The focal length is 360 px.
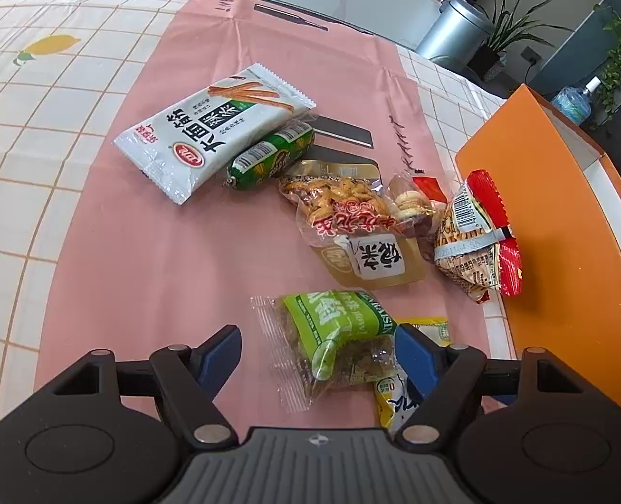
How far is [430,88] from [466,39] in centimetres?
126.6

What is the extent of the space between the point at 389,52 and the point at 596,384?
1.508 ft

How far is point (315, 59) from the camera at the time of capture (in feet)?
1.111

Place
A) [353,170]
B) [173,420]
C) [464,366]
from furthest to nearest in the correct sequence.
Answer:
[353,170] → [464,366] → [173,420]

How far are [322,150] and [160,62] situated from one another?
0.162m

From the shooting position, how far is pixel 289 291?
20.1cm

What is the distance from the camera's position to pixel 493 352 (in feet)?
0.786

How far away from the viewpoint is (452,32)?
4.198ft

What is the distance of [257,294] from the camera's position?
0.192 m

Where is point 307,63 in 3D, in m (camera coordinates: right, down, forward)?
(-0.004, -0.194, 0.327)

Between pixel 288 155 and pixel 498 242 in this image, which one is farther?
pixel 288 155

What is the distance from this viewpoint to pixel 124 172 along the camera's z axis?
194mm

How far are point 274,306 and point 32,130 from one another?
8.21 inches

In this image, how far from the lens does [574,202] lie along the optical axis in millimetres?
211

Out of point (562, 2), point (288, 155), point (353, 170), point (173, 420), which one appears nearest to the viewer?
point (173, 420)

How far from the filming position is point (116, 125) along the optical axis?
20.8 cm

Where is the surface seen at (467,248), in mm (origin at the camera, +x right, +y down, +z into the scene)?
(103, -2, 216)

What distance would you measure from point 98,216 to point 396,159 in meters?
0.243

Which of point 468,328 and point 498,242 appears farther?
point 468,328

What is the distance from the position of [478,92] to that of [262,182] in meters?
0.468

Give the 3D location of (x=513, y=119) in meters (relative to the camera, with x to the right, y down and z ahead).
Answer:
(0.188, -0.122, 0.272)

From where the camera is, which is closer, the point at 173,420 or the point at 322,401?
the point at 173,420

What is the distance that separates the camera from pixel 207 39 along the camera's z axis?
0.954 ft
